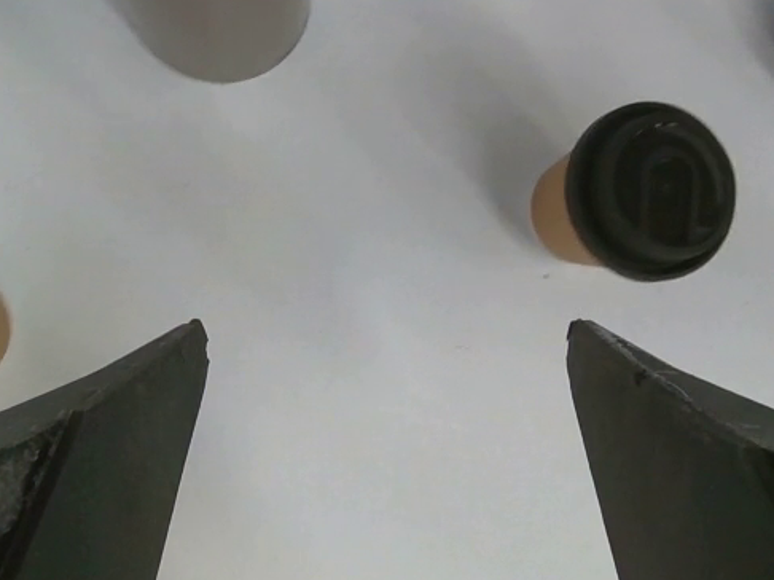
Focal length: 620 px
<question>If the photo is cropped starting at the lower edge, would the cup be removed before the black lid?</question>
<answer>no</answer>
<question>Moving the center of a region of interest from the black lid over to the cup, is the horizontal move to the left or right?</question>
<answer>left</answer>
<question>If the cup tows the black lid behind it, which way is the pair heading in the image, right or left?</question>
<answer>left</answer>
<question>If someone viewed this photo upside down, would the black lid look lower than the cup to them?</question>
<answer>no</answer>
